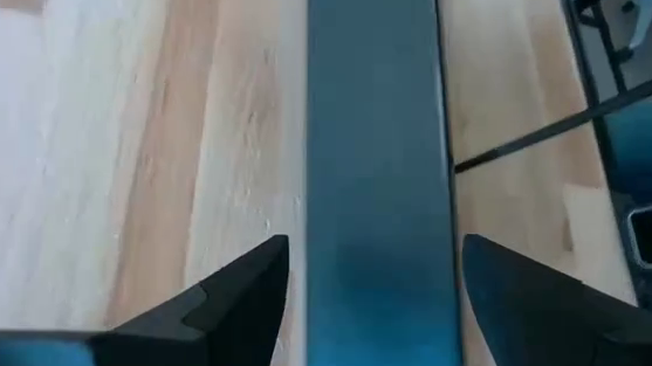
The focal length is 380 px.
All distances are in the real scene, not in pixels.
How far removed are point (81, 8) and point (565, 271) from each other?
0.34m

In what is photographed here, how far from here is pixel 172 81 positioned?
21.0 centimetres

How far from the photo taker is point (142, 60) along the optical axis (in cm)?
20.9

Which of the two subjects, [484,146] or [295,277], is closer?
[295,277]

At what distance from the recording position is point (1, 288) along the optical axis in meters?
0.16

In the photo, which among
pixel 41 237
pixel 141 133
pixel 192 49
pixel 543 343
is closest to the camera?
pixel 543 343

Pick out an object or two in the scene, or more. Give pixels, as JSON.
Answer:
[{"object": "strip", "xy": [370, 110]}]

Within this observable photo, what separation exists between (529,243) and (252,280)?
0.789 feet

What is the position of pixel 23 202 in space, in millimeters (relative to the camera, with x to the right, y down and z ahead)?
(-134, 9, 171)

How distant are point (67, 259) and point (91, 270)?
1.1 centimetres

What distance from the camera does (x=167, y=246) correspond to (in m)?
0.18

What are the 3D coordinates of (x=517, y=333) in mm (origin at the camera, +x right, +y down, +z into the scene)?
(40, 31, 77)

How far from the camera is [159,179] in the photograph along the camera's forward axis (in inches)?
7.60

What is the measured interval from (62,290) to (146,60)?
123 mm

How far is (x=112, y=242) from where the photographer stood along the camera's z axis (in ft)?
0.58

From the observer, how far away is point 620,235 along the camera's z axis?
0.29 metres

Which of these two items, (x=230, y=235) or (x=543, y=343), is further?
(x=230, y=235)

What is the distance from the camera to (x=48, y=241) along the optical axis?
0.17m
